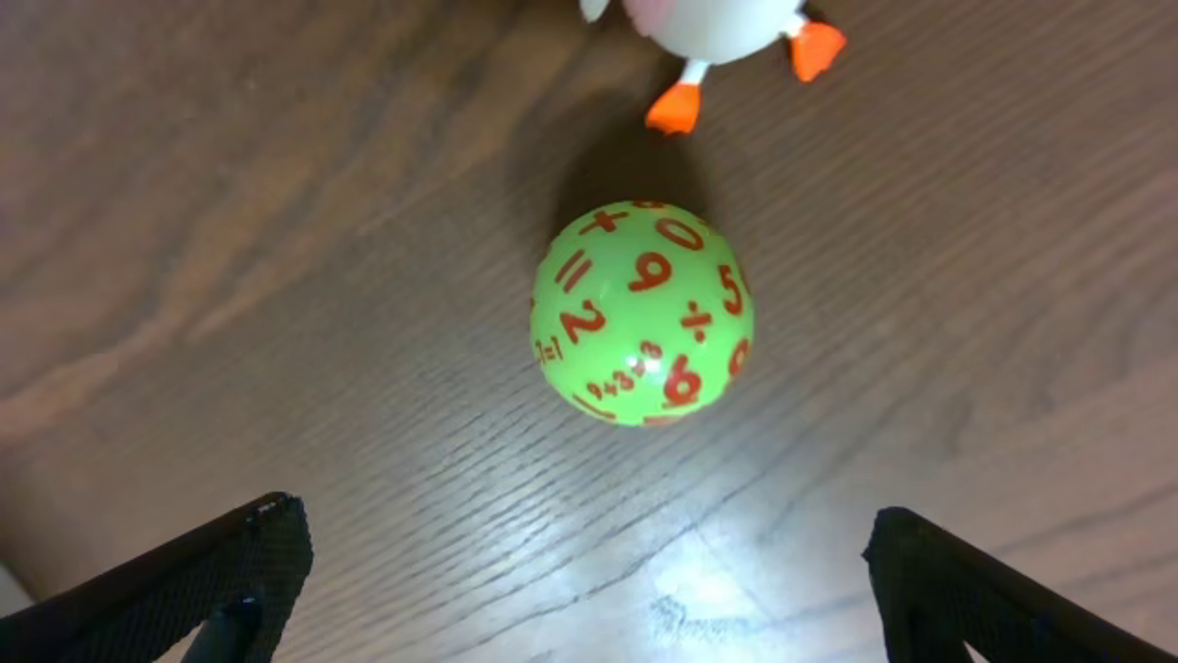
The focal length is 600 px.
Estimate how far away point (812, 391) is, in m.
0.218
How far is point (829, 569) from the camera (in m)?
0.234
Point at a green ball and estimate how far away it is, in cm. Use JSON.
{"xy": [639, 295], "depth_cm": 14.7}
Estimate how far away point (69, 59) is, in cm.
19.8
